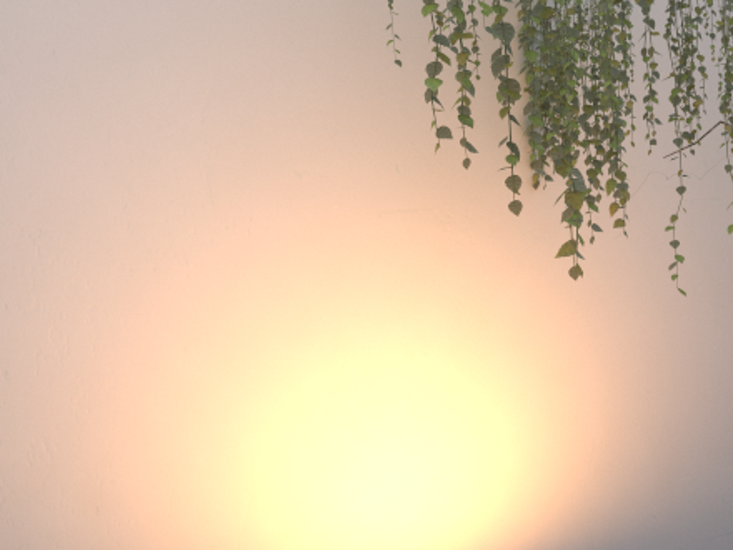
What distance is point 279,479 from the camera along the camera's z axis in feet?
10.6

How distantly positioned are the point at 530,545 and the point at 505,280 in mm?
630

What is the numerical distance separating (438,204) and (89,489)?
0.90m

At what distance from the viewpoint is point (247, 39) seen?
3218 mm

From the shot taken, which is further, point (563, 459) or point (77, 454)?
point (563, 459)

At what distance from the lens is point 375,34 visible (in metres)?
3.31

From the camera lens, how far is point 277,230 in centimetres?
323

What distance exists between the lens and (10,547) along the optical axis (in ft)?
10.1

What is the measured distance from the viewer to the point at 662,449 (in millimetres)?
3525

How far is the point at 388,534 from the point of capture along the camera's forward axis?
10.8 feet

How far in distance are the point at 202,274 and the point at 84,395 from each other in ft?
1.04

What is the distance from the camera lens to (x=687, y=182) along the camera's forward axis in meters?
3.56

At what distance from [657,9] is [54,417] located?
5.26ft

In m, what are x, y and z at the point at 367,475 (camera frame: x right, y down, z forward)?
(0.00, 0.44, 3.28)

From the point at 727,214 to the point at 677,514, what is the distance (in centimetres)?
78

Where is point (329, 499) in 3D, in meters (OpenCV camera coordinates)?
(-0.07, 0.48, 3.25)

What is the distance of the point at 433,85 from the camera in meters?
2.93

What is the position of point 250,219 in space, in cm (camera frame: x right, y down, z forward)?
(-22, -11, 321)

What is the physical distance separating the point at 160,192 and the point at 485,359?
2.48ft

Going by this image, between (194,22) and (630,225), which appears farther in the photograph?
(630,225)

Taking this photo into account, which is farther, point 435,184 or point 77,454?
point 435,184
